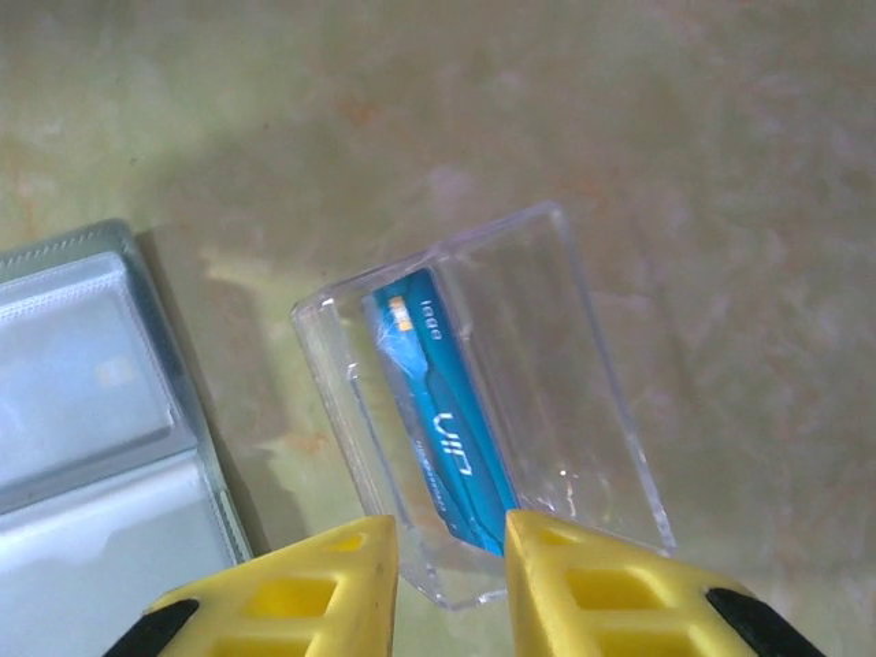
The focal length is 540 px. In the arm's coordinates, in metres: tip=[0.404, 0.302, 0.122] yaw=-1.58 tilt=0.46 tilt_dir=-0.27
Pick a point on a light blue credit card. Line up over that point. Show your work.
Light blue credit card: at (445, 418)
Going straight down, the gripper lands at: (421, 452)
Offset right in the image ≈ 0.007 m
Offset up in the image ≈ 0.012 m
Image right, in the arm's axes = (cos(yaw), sin(yaw)) = (cos(-1.58), sin(-1.58)) = (-0.009, -1.000)
Image up, in the arm's axes = (-sin(yaw), cos(yaw)) = (1.000, -0.009)
Move = offset right × image right + offset up × image up = 0.007 × (-0.009, -1.000) + 0.012 × (1.000, -0.009) = (0.012, -0.007) m
Goal = tip + move = (0.404, 0.302) + (0.012, -0.007) = (0.416, 0.295) m
Distance to move = √(0.012² + (-0.007)²) = 0.014 m
Lined up already (within 0.02 m)? 0.014 < 0.02, so yes
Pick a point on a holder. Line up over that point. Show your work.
Holder: at (96, 397)
Going straight down, the gripper lands at: (421, 452)
Offset right in the image ≈ -0.106 m
Offset up in the image ≈ 0.018 m
Image right, in the arm's axes = (cos(yaw), sin(yaw)) = (cos(-1.58), sin(-1.58)) = (-0.009, -1.000)
Image up, in the arm's axes = (-sin(yaw), cos(yaw)) = (1.000, -0.009)
Move = offset right × image right + offset up × image up = -0.106 × (-0.009, -1.000) + 0.018 × (1.000, -0.009) = (0.019, 0.106) m
Goal = tip + move = (0.404, 0.302) + (0.019, 0.106) = (0.423, 0.408) m
Distance to move = √(0.019² + 0.106²) = 0.108 m
Lined up already (within 0.02 m)? 0.108 ≥ 0.02, so no
